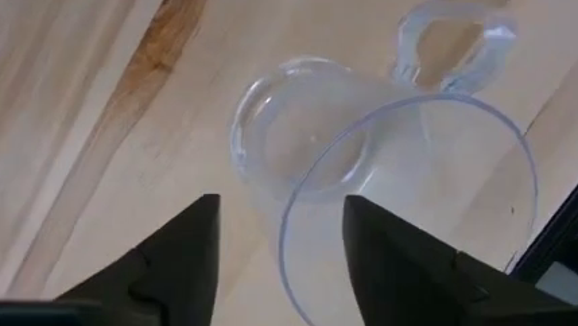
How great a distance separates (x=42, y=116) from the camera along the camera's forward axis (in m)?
0.15

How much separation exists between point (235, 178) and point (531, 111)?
0.15 m

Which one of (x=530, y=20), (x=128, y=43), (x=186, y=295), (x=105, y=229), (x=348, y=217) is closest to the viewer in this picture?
(x=186, y=295)

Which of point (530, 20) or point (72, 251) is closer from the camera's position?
point (72, 251)

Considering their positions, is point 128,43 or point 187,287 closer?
point 187,287

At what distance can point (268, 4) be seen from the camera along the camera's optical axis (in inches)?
6.48

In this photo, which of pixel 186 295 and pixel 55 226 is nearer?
pixel 186 295

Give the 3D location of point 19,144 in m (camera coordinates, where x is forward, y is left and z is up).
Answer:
(0.152, 0.100, 0.007)

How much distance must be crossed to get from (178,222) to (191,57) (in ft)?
0.31

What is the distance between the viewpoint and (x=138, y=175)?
0.559 ft

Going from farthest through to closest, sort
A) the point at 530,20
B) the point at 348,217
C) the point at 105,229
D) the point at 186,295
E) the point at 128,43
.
the point at 530,20, the point at 105,229, the point at 128,43, the point at 348,217, the point at 186,295

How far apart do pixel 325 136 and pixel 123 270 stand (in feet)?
0.42

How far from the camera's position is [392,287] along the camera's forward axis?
8.1 centimetres

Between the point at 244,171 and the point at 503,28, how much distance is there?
0.13 meters

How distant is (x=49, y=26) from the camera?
14.3cm

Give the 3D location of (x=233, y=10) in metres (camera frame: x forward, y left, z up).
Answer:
(0.161, 0.021, 0.058)

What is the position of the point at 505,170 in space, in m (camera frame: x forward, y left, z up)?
(0.226, -0.107, -0.003)

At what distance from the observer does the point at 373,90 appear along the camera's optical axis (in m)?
0.19

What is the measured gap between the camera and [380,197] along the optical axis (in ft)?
0.67

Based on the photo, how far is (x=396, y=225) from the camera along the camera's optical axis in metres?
0.09

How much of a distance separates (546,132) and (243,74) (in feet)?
0.51

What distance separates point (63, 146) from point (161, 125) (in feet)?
0.12

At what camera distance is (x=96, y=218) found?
0.561 ft
